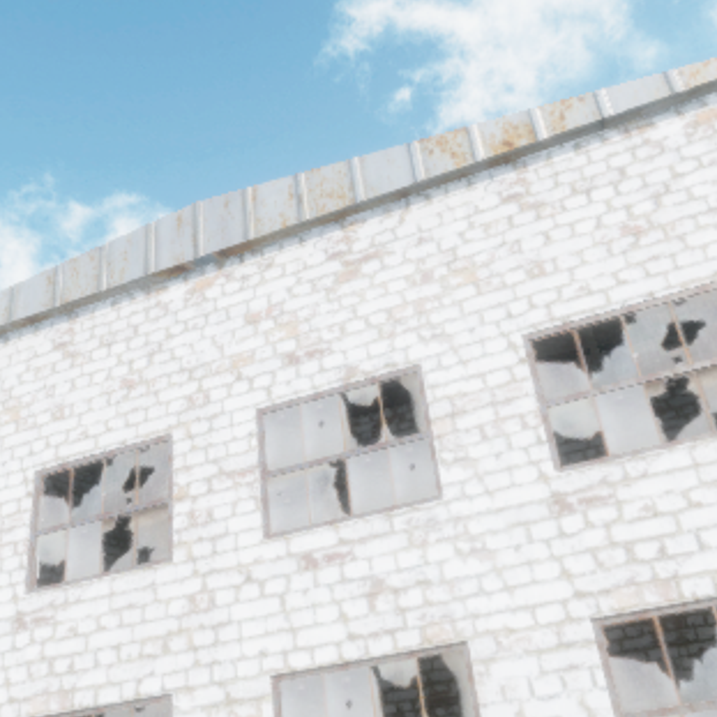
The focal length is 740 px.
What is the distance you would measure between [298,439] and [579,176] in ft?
44.1

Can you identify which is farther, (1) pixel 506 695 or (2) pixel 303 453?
(2) pixel 303 453

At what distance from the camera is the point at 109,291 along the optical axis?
46.9 ft

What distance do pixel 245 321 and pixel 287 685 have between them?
1167 centimetres

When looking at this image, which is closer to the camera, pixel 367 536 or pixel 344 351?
pixel 367 536

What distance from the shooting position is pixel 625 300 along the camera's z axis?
34.3 ft

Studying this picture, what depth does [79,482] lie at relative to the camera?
2243cm

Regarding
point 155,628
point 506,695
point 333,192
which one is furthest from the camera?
point 333,192

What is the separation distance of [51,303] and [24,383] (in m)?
1.63

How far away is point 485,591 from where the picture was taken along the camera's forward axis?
32.3 ft

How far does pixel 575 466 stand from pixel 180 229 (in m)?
8.44

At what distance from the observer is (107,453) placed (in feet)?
43.4

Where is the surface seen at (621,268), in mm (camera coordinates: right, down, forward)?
(3889, -1348, 10636)

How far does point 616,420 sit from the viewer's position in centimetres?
1904

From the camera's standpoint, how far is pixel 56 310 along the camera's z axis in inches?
579

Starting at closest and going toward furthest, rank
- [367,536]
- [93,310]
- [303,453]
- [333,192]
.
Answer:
1. [367,536]
2. [333,192]
3. [93,310]
4. [303,453]

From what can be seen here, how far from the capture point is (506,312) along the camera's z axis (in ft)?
36.5

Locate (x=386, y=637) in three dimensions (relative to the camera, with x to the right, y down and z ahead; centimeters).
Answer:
(40, 374, 1017)

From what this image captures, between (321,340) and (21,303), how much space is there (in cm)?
670

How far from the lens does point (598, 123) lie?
11393mm

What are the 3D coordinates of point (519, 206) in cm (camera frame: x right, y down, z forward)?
(262, -248, 1167)

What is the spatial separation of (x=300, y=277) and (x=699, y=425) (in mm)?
11366

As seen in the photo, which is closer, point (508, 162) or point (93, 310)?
point (508, 162)
